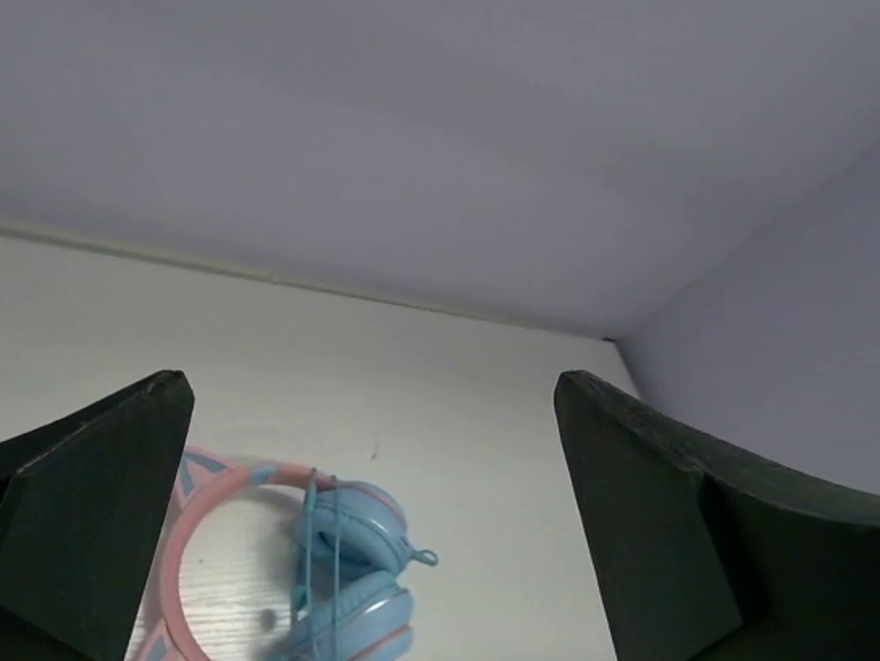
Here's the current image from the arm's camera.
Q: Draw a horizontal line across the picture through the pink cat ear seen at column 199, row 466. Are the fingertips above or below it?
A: above
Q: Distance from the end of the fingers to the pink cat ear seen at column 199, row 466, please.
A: 37.4 cm
